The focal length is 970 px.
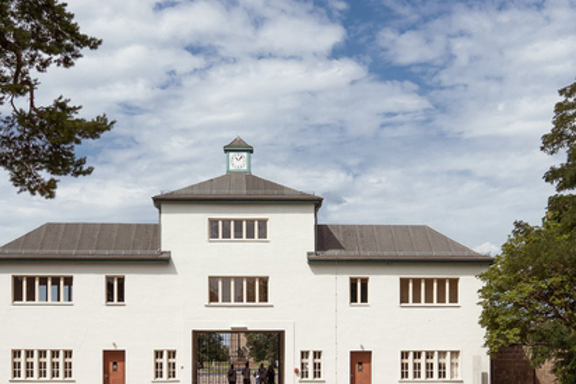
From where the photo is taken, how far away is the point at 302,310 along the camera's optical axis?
39.7 meters

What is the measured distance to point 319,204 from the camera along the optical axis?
1588 inches

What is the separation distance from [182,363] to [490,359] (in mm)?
12568

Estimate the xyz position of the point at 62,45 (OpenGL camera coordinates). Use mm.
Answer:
(-5123, 3331, -21785)

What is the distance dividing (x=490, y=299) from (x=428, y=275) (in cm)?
267

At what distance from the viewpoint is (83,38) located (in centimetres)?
2228

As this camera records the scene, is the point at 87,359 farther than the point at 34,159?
Yes

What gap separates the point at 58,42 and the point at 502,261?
23.1 m

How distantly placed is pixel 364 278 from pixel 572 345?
8793mm

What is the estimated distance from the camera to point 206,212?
3981 centimetres

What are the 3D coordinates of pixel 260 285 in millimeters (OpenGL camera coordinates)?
(-1128, -3847, -39795)

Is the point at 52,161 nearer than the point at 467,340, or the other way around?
the point at 52,161

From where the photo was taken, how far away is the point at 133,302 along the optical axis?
39.1 metres

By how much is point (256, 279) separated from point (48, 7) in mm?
19818

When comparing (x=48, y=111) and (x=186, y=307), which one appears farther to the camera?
(x=186, y=307)

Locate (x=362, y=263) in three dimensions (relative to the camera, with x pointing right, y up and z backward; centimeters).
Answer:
(305, -292, -3996)

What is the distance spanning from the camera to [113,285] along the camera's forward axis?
1546 inches

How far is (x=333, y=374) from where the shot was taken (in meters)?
39.4

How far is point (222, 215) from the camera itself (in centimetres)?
3988

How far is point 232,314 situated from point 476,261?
33.6 feet

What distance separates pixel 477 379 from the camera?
1572 inches
